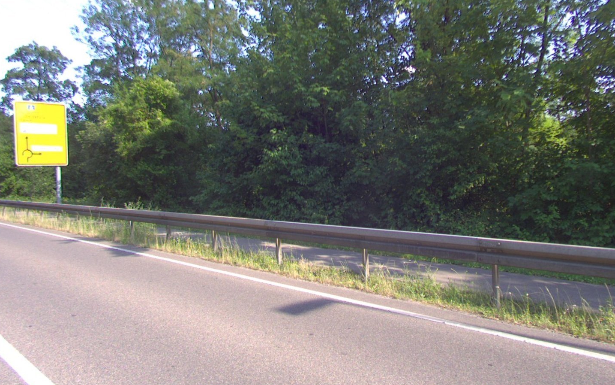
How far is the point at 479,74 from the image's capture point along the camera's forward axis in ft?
29.0

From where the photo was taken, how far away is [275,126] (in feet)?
41.2

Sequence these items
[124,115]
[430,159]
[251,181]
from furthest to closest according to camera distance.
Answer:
1. [124,115]
2. [251,181]
3. [430,159]

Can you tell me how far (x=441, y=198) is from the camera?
9.43 metres

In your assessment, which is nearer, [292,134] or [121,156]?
[292,134]

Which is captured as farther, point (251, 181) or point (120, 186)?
point (120, 186)

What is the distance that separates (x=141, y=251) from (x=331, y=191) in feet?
16.1

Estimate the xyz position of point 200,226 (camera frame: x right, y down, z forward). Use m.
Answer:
(-2.31, 0.72, 9.36)

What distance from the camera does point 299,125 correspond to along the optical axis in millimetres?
14515

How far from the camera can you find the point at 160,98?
60.0ft

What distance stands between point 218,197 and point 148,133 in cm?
478

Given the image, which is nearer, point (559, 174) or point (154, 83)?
point (559, 174)

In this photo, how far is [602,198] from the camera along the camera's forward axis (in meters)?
7.61

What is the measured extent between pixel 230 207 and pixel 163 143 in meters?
5.41

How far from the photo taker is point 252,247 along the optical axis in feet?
33.7

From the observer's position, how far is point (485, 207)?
11.4m

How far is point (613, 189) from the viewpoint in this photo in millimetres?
7502

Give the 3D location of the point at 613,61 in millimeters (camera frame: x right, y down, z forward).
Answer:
(5173, -2154, 6967)

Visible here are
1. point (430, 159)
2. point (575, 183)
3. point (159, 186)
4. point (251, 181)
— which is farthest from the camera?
point (159, 186)

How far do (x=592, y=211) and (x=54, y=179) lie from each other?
37.1 meters

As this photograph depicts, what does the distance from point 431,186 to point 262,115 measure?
571 centimetres

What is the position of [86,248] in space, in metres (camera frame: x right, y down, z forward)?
(-5.16, 1.26, 10.26)

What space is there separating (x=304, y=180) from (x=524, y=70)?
607 cm
